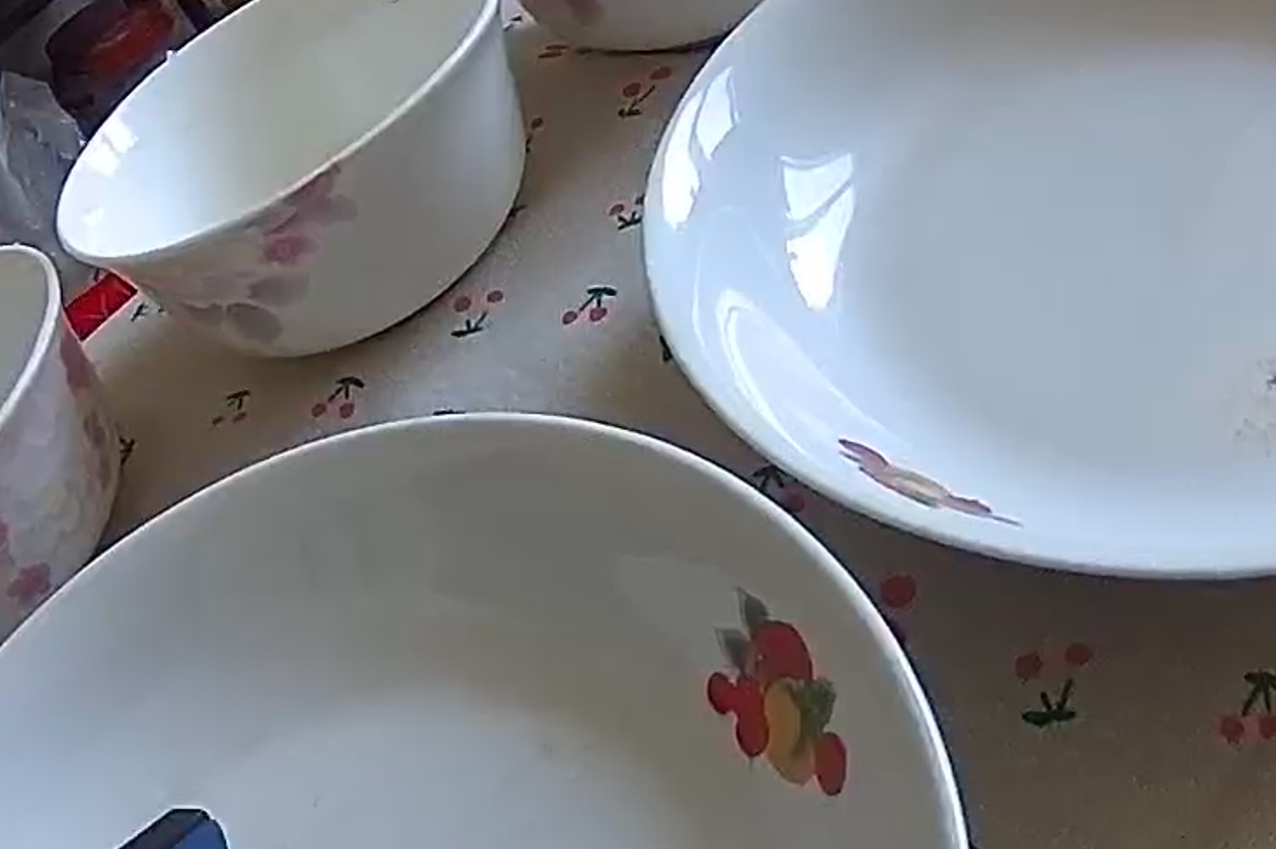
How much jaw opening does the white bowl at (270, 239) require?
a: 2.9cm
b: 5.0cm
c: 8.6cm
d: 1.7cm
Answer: c
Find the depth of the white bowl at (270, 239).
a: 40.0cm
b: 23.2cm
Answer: b
